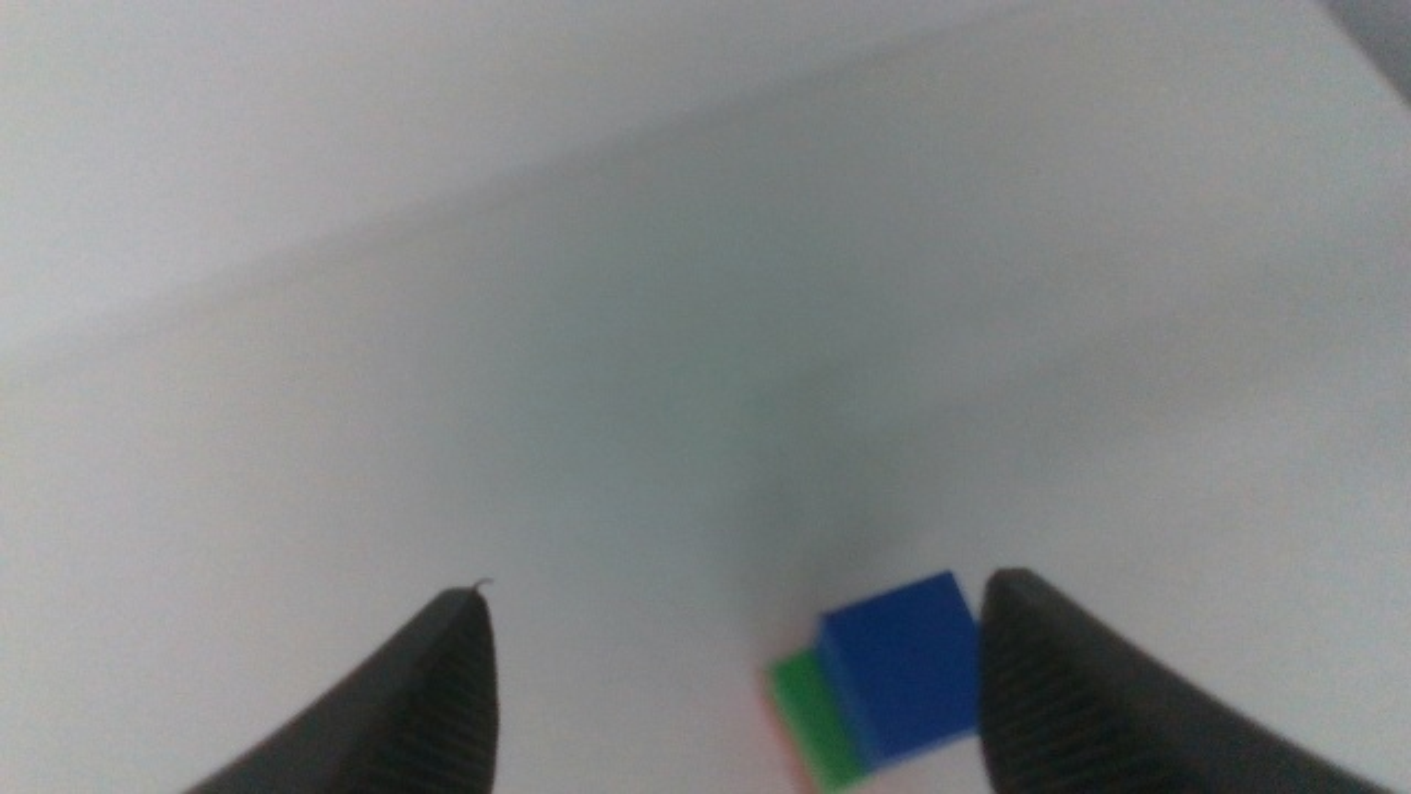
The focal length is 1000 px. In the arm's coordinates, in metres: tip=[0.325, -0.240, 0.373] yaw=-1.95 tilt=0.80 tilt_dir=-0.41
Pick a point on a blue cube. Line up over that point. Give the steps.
Blue cube: at (902, 664)
Going straight down, the gripper lands at: (721, 792)
Error right in the picture ≈ 0.060 m
Error up in the picture ≈ 0.029 m
Picture right, in the arm's axes = (cos(yaw), sin(yaw)) = (cos(-1.95), sin(-1.95)) = (-0.370, -0.929)
Picture up, in the arm's axes = (-sin(yaw), cos(yaw)) = (0.929, -0.370)
Move = error right × picture right + error up × picture up = 0.060 × (-0.370, -0.929) + 0.029 × (0.929, -0.370) = (0.005, -0.066) m
Goal = tip + move = (0.325, -0.240) + (0.005, -0.066) = (0.330, -0.306) m
Length of the move = √(0.005² + (-0.066)²) = 0.066 m
Lined up before moving (within 0.02 m)? 0.066 ≥ 0.02, so no
